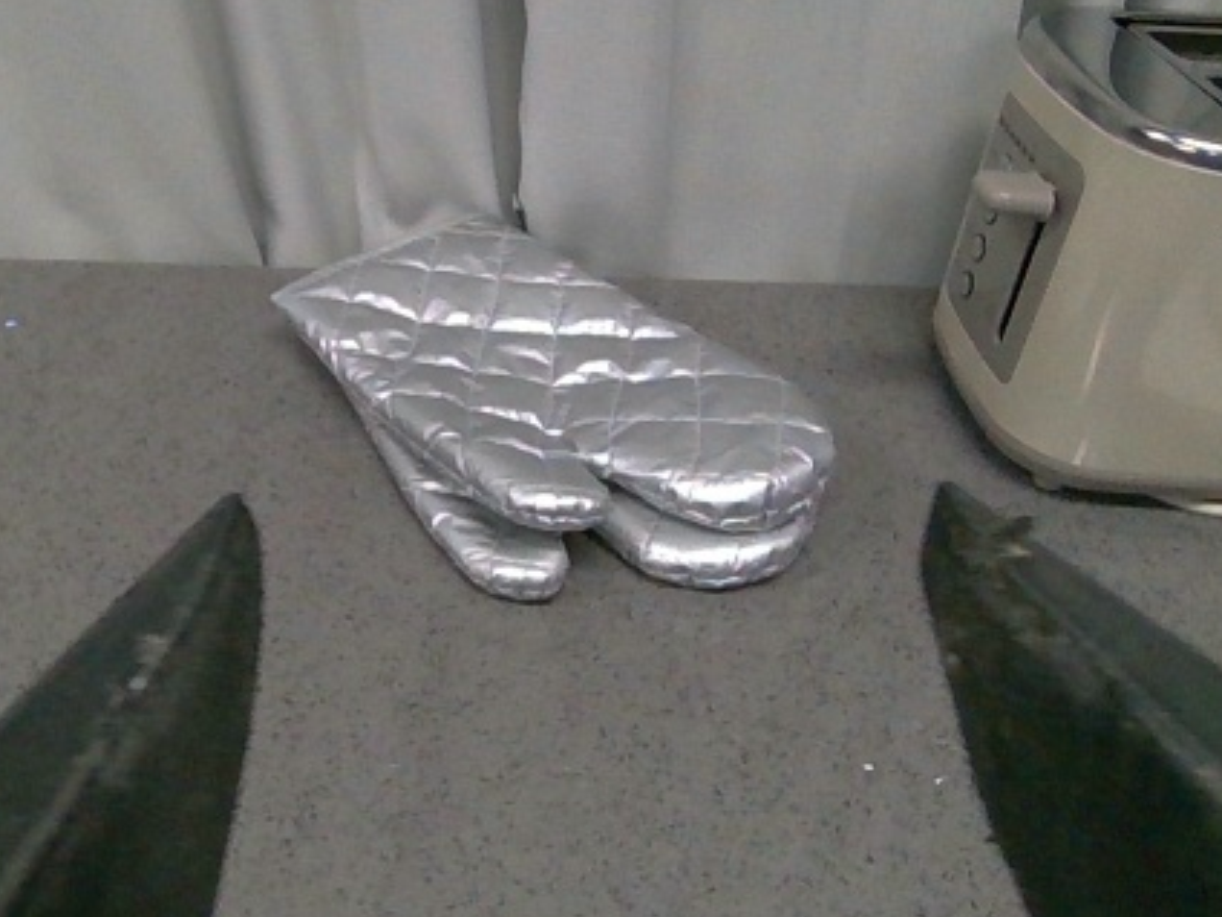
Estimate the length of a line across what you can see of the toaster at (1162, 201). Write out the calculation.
Actual size ≈ 23.3 cm
Endpoints: (1162, 15), (1162, 497)
Size in pixels = 497 − 15 = 482 px
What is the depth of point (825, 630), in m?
0.463
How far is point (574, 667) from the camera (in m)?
0.442
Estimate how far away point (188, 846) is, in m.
0.082
